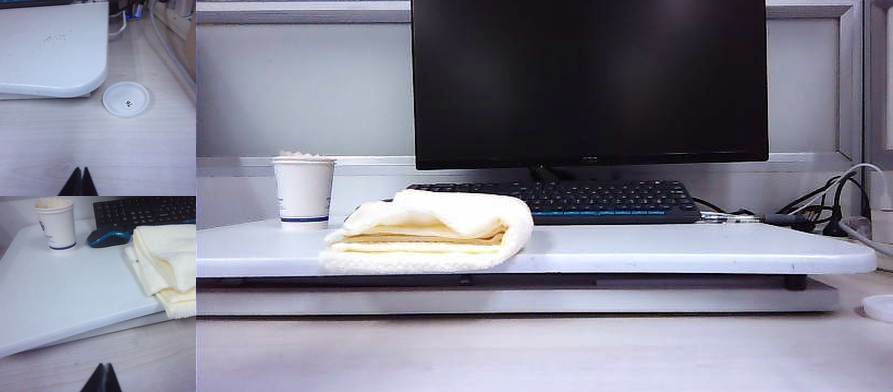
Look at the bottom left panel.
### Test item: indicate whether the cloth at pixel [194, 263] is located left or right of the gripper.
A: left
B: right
B

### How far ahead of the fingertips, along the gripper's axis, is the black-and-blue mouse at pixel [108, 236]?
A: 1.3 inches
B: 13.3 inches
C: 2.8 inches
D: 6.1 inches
B

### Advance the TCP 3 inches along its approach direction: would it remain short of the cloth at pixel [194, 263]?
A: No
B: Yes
B

